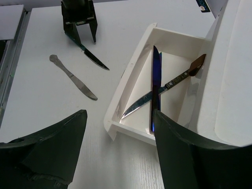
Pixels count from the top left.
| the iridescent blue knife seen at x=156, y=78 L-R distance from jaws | 7.3 cm right |
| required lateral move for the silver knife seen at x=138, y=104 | right |
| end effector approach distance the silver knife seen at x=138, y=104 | 11.1 cm |
